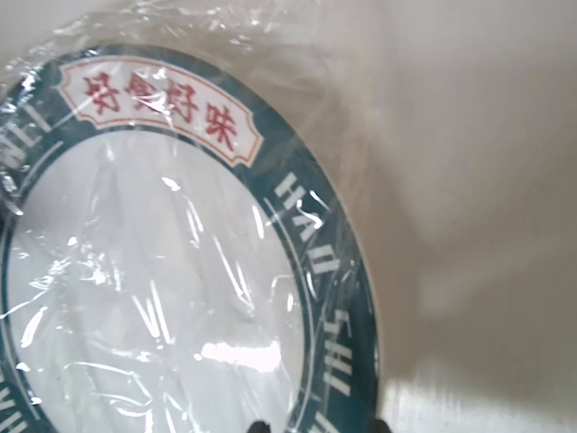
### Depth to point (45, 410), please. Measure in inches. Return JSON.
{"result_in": 6.7}

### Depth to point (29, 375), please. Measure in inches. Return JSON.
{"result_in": 6.7}

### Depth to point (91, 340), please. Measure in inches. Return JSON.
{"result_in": 6.2}

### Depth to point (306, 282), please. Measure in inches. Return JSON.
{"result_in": 5.0}

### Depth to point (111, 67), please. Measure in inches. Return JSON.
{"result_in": 5.4}

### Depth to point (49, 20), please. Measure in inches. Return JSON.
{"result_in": 5.9}

